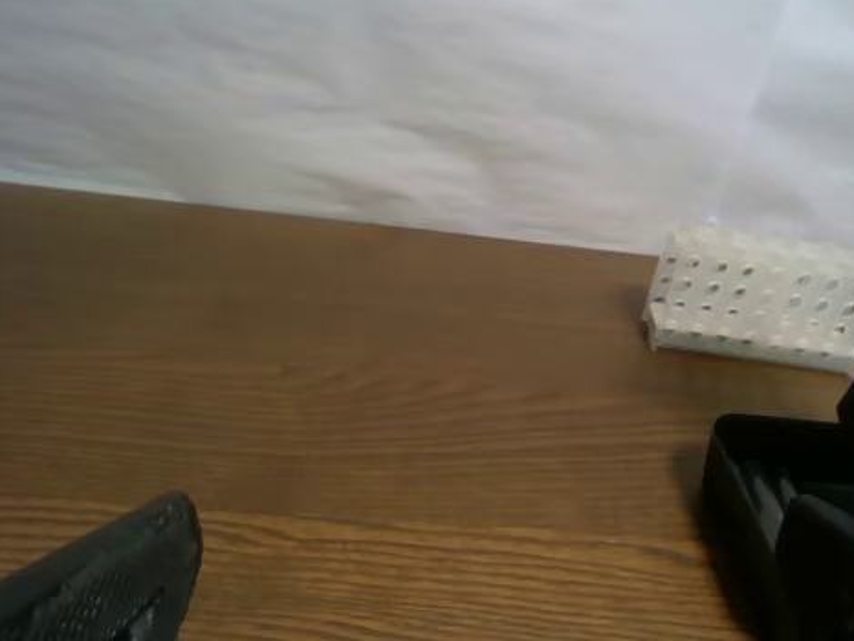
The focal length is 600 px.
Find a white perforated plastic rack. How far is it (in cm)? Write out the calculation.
Location: (759, 299)
Opposite edges: (765, 359), (781, 241)
Size in the image = sqrt((781 - 765)^2 + (359 - 241)^2) = 119 px
Actual size ≈ 9.7 cm
Distance from the camera = focal length * actual size / size in the image = 600 * 9.7 / 119 = 48.9 cm
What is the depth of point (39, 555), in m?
0.263
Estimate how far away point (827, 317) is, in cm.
47.4
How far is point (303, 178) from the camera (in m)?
0.602
